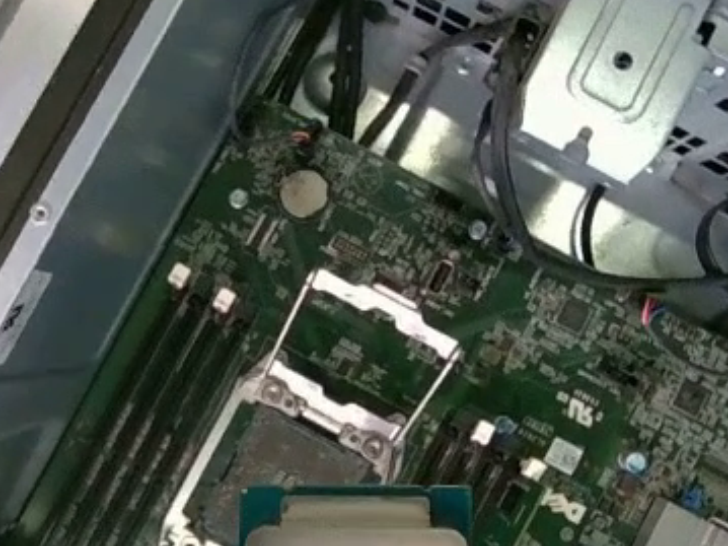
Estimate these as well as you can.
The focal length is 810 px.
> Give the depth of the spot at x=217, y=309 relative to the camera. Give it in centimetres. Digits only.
31.6
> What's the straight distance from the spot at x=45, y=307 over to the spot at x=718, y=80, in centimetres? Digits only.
23.3
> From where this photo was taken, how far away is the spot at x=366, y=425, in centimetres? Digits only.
32.0
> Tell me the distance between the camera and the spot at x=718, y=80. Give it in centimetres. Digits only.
28.2
